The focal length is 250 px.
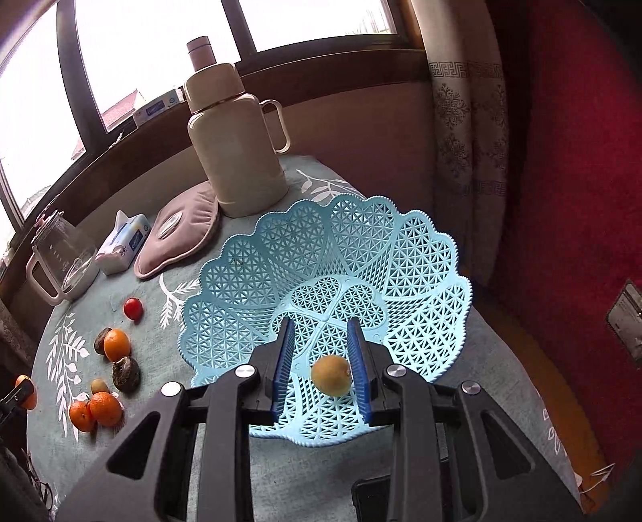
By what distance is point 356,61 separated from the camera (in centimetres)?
49.3

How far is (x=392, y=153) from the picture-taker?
701mm

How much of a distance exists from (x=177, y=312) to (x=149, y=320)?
0.181 ft

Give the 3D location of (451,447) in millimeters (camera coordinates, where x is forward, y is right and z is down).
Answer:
(53, 42, 59)

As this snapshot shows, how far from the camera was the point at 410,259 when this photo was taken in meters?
0.200

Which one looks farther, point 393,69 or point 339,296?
point 393,69

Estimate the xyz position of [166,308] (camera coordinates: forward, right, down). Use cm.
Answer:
(26.3, -19.0, 5.5)

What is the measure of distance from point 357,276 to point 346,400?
0.121m

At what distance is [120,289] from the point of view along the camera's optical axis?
1.042 ft

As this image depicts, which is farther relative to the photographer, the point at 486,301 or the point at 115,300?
the point at 486,301

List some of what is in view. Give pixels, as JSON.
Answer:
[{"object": "brown fruit", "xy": [331, 374]}]

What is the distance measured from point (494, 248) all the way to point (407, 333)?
870 mm

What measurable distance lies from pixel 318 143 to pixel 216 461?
684 mm

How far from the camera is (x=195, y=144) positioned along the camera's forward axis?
0.312 meters

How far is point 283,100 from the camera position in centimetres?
51.4

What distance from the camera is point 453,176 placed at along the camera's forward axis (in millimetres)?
697

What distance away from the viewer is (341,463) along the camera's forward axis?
12.0cm

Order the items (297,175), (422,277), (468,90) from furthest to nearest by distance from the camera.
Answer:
(468,90), (297,175), (422,277)
